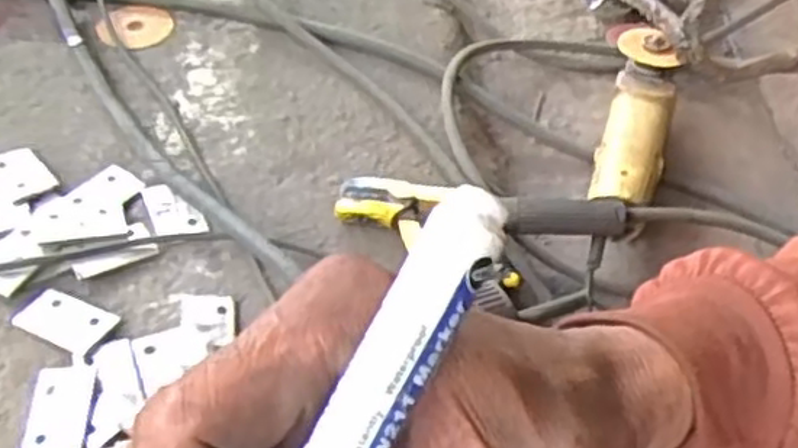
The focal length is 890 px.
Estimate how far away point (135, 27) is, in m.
0.93
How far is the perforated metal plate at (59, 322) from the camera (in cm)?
67.3
